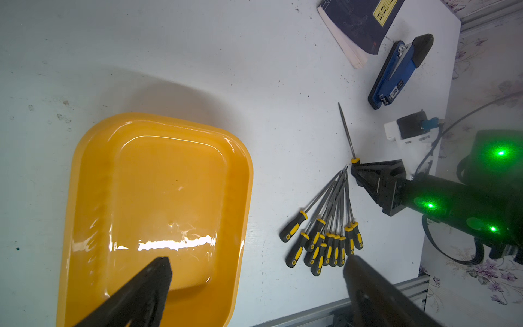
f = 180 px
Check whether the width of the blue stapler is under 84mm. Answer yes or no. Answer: yes
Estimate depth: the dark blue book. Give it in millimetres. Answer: 337
